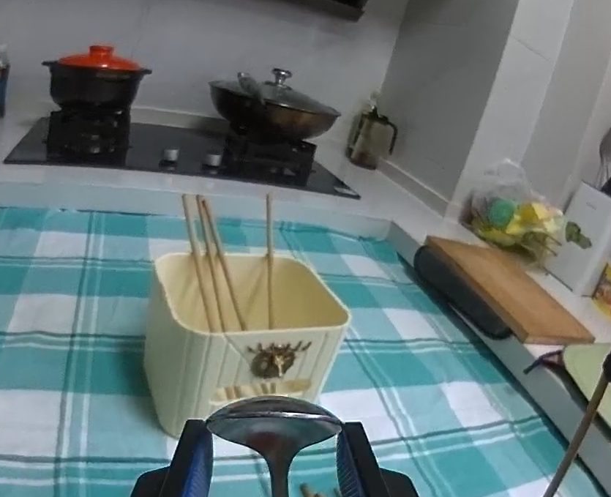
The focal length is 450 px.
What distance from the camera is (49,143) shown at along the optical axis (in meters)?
0.81

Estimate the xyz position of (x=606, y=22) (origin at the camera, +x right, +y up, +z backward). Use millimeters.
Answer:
(749, 596, -840)

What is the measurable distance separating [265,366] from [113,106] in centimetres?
76.8

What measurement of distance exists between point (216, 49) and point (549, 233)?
0.98m

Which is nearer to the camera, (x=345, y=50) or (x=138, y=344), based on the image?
(x=138, y=344)

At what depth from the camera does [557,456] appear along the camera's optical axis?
0.48 metres

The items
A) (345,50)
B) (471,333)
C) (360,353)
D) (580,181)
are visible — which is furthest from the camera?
(345,50)

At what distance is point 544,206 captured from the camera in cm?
91.2

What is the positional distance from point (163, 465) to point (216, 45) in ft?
3.76

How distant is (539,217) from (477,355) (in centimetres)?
41.9

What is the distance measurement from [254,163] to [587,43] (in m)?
0.91

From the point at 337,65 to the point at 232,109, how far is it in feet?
1.69

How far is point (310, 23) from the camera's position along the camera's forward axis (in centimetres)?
123.5

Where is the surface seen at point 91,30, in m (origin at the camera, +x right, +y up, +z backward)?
(-0.553, 0.615, -1.027)

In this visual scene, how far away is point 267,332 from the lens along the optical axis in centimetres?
34.0

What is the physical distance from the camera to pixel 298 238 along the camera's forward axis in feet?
2.74

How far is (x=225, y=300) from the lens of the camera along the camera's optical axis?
17.25 inches

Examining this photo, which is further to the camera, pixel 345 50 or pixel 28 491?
pixel 345 50

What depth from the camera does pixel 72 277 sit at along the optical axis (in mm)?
532

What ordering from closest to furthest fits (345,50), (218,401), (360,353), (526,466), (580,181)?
1. (218,401)
2. (526,466)
3. (360,353)
4. (580,181)
5. (345,50)

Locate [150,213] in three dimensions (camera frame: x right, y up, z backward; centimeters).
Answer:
(-26.5, 6.6, -74.8)

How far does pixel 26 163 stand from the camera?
0.71 metres

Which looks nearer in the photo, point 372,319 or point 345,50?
point 372,319
